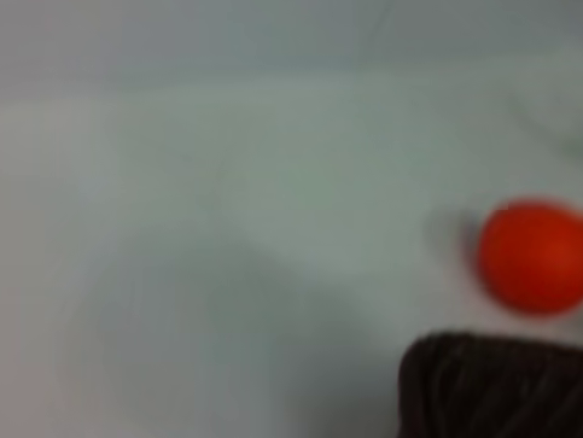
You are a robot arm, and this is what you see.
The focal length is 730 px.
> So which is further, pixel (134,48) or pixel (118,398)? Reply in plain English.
Pixel (134,48) is more distant.
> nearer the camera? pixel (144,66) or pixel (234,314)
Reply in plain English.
Going with pixel (234,314).
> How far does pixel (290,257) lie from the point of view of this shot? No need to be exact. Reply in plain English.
About 43 centimeters.
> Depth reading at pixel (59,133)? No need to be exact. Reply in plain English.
Its depth is about 44 centimeters.
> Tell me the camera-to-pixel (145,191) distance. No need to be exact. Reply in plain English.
It's roughly 43 centimeters from the lens.
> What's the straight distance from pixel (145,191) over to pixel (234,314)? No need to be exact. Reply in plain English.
My estimate is 9 centimeters.
